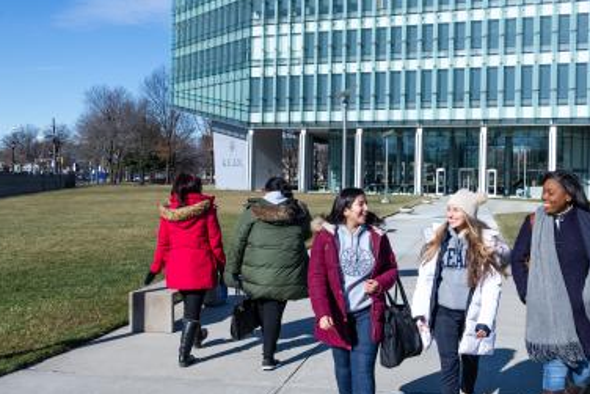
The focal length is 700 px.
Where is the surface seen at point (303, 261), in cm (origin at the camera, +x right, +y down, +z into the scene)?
(9, 60, 659)

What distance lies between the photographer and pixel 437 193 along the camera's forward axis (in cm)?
5735

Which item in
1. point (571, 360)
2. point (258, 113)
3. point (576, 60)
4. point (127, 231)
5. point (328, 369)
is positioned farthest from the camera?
point (258, 113)

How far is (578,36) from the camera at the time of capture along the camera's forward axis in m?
47.8

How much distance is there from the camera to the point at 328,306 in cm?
460

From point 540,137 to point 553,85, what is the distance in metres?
5.95

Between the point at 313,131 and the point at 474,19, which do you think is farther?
the point at 313,131

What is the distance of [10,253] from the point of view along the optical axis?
53.1 ft

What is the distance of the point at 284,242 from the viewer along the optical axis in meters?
6.51

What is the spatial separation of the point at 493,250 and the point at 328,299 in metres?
1.14

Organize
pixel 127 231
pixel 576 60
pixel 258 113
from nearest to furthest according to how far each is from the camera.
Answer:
pixel 127 231 → pixel 576 60 → pixel 258 113

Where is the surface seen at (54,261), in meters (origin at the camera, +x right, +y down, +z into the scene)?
(-4.72, 1.26, 14.60)

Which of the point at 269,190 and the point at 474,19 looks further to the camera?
the point at 474,19

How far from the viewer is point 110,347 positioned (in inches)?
293

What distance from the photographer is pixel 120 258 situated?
49.4ft

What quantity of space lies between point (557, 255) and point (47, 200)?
45.9 meters

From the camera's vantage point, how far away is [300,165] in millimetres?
60651

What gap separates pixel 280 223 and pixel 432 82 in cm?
4841

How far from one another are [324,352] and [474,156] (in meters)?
50.9

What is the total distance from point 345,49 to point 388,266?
52.7 meters

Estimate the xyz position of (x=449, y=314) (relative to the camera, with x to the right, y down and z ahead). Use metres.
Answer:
(1.04, 0.79, 4.67)

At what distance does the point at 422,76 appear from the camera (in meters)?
53.2
